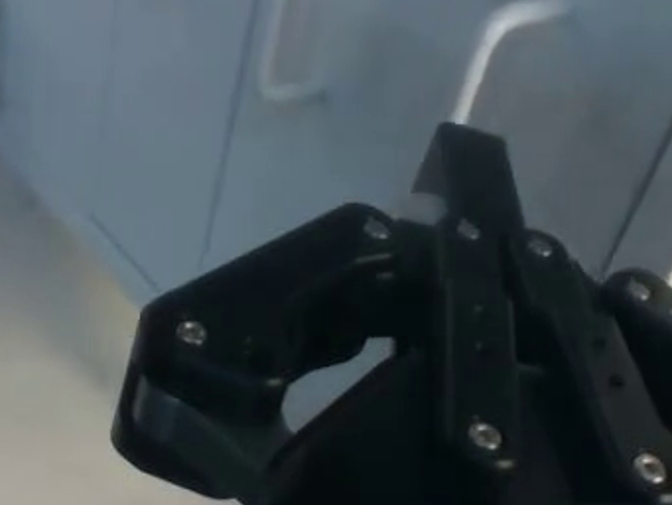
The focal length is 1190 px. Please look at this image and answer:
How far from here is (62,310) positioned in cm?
66.3

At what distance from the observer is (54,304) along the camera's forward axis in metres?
0.66

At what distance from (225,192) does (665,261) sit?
0.18 m

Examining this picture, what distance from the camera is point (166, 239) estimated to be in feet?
1.51

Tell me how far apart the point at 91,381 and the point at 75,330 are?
0.05m

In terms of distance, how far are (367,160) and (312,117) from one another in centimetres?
2.7

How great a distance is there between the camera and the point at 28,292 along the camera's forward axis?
640 mm

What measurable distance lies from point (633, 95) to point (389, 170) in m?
0.09

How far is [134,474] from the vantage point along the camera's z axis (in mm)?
806

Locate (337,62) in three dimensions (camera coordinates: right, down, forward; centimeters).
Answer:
(0.0, -5.5, 35.3)

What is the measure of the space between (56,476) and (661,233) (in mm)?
559

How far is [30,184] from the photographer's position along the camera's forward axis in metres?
0.54

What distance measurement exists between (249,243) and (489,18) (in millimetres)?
144

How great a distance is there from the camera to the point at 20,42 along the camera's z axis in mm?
517

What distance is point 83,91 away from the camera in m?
0.48

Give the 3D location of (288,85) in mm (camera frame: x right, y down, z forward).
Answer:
(-14, -50, 367)

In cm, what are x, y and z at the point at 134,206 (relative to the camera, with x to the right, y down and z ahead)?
(-7.9, -1.8, 47.5)

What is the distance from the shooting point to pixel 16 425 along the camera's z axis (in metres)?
0.70

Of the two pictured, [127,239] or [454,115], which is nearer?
[454,115]
